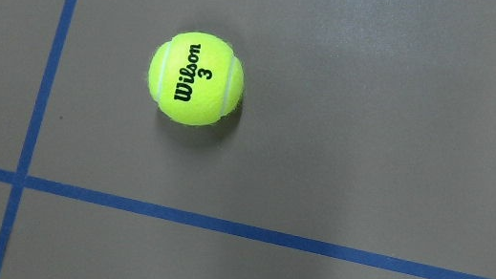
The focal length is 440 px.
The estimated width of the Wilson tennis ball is 6.7 cm.
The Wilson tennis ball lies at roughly 30.1 cm from the camera.
